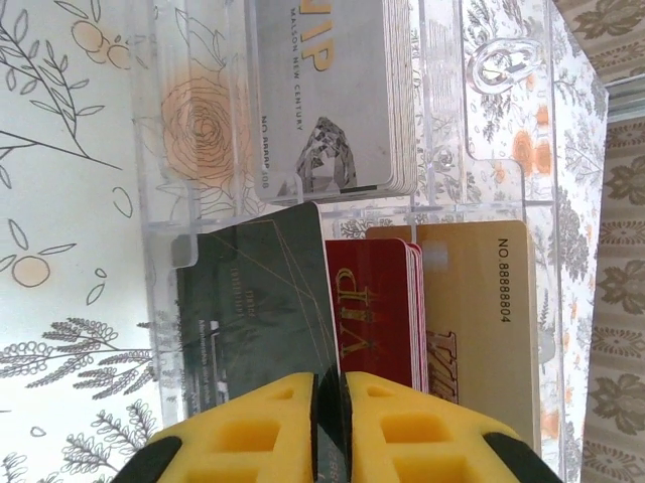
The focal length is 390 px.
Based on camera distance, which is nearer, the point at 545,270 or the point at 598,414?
the point at 545,270

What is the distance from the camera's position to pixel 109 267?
13.1 cm

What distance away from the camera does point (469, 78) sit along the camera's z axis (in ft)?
0.912

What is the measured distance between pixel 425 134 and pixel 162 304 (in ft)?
0.597

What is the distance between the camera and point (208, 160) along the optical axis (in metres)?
0.154

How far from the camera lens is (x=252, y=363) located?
0.113 m

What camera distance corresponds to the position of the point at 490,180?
296 millimetres

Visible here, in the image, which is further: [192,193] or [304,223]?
[192,193]

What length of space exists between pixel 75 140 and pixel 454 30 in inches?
9.68

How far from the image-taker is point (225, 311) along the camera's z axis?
12.3 cm

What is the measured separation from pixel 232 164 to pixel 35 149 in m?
0.065

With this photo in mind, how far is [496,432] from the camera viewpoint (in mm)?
63

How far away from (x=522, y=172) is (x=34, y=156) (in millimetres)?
335

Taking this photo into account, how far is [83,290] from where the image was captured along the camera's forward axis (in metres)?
0.126

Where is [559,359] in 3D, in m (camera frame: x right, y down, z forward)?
(0.231, 0.117, 0.384)

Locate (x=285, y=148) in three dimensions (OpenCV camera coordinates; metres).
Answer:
(-0.012, -0.029, 0.123)

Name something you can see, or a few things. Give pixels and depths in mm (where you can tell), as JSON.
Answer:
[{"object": "tan card", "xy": [474, 312]}, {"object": "black card", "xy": [257, 302], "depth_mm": 111}]

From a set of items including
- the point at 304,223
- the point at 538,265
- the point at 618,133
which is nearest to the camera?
the point at 304,223
